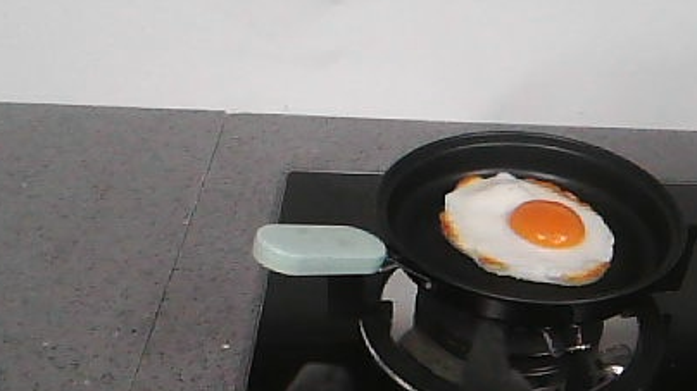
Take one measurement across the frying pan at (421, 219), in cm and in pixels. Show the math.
True size ≈ 15.5 cm
Edges: (378, 220), (685, 237)
Apparent size = √((685 − 378)² + (237 − 220)²) = 307 px
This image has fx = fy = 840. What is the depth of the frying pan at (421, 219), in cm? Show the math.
Distance = focal length × true size / apparent size = 840 × 15.5 / 307 = 42.4 cm
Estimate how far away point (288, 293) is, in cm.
51.3
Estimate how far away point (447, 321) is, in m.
0.455
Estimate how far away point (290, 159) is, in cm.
65.4
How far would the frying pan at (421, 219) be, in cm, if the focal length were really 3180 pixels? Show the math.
Distance = focal length × true size / apparent size = 3180 × 15.5 / 307 = 160.6 cm
